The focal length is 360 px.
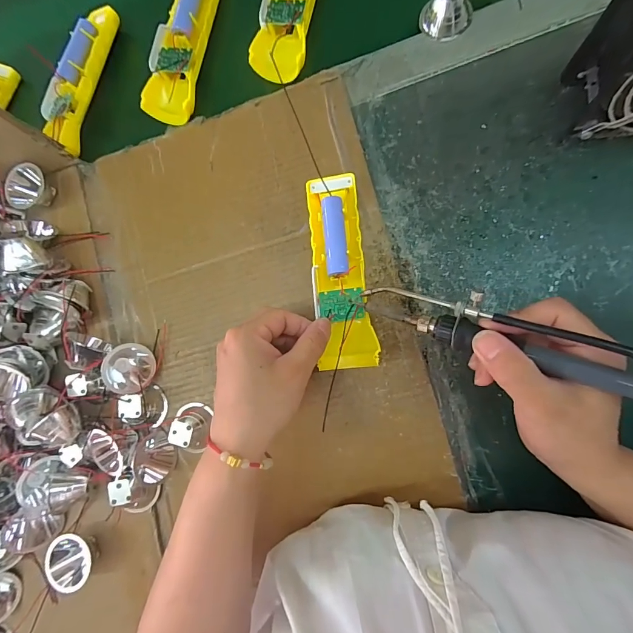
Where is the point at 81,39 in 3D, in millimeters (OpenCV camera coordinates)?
(-221, -261, 339)

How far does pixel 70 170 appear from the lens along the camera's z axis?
0.352 meters

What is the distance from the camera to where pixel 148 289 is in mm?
345

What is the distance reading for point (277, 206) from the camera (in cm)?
32.5

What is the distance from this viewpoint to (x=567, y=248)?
28.8 cm

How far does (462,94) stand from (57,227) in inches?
15.28

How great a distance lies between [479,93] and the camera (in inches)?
11.59

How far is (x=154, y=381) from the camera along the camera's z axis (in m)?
0.335

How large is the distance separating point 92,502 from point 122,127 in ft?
1.222

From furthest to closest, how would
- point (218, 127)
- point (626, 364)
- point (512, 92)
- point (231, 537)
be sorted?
point (218, 127), point (512, 92), point (231, 537), point (626, 364)

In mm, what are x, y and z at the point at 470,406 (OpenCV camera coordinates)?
(128, 75, 299)

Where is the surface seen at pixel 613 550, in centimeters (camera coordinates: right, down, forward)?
(16.3, 12.9, 19.8)

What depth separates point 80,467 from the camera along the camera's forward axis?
316 mm

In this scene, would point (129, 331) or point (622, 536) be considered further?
point (129, 331)

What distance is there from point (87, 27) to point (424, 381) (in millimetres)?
449

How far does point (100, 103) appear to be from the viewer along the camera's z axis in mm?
363

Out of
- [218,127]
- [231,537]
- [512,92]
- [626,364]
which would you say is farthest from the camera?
[218,127]

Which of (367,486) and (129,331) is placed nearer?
(367,486)

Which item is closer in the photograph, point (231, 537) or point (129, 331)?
point (231, 537)

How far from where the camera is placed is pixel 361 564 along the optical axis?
219 mm

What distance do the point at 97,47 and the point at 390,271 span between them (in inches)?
13.71

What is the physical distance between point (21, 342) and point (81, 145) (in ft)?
0.661

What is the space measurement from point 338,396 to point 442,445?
0.093 meters
